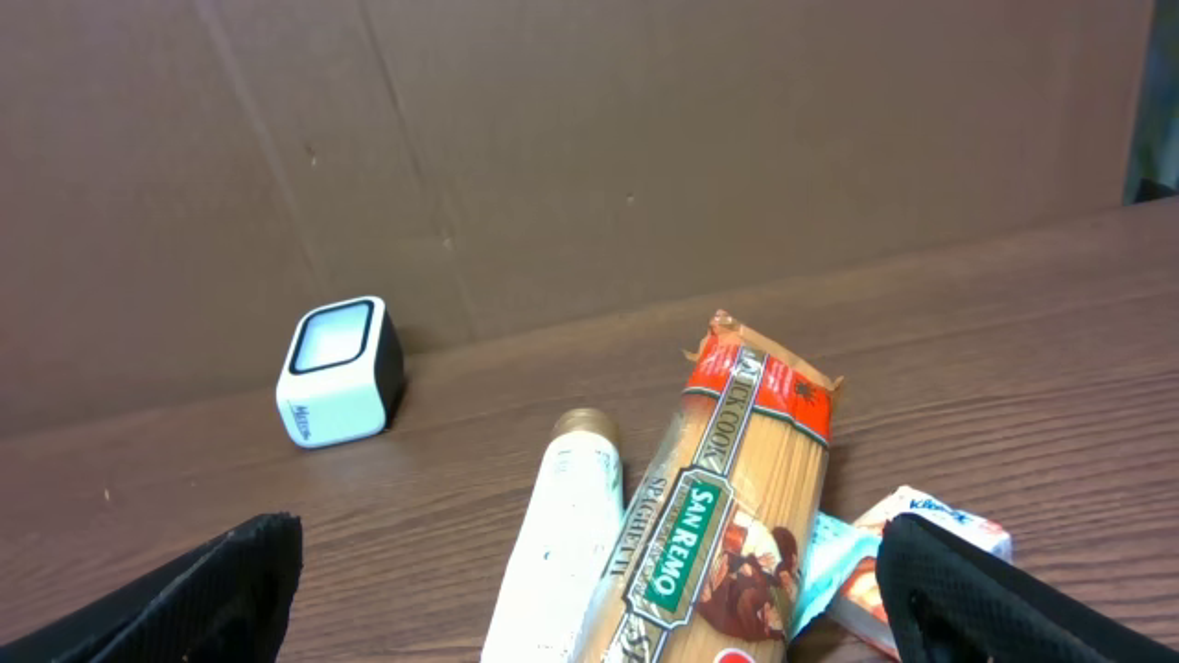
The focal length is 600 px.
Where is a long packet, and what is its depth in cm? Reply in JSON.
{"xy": [693, 601], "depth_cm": 22.8}
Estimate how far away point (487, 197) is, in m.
0.592
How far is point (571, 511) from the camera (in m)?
0.320
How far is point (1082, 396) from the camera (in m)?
0.359
